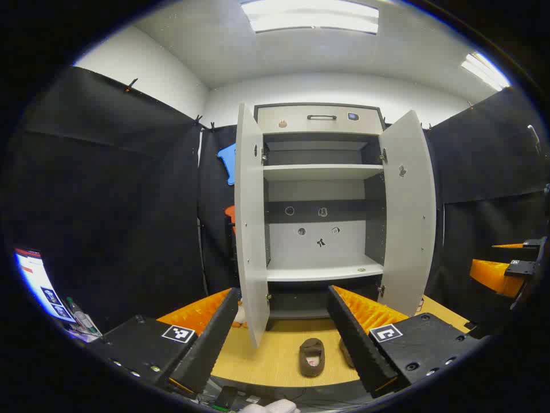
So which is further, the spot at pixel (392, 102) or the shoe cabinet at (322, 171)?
spot at pixel (392, 102)
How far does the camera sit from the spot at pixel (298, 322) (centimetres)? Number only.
63.6
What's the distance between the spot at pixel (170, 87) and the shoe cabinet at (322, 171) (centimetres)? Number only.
185.6
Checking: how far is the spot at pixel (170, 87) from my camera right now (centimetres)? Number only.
125.9
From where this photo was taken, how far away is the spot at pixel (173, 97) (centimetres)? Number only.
136.2
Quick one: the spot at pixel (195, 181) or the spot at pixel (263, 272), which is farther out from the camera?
spot at pixel (195, 181)
